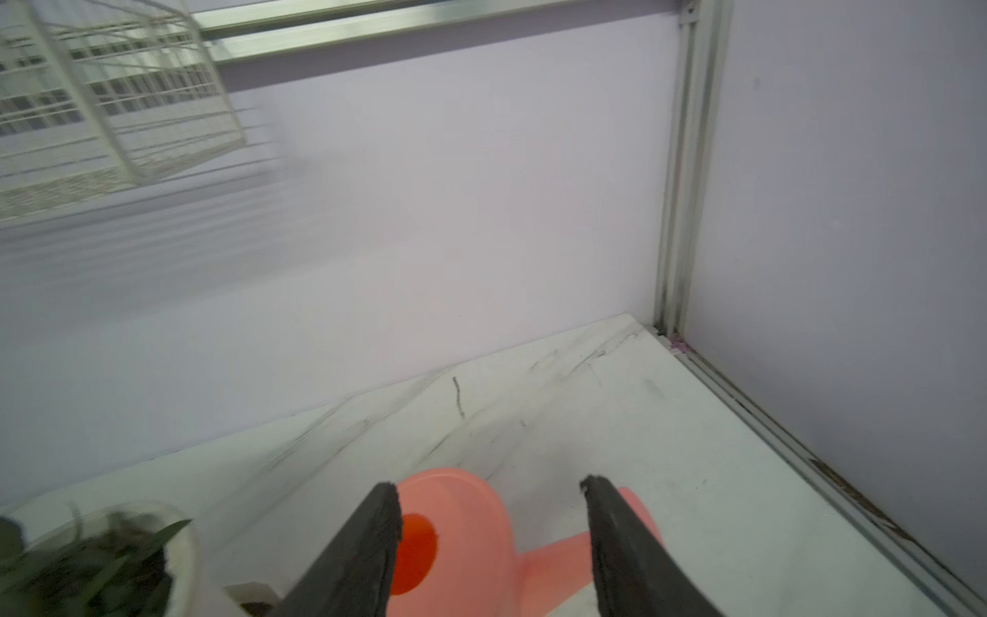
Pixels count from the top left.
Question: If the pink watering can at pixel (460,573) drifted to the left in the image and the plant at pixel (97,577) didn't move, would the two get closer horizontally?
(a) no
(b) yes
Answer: (b) yes

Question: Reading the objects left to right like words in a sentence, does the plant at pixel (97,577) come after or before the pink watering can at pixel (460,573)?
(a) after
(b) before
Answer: (b) before

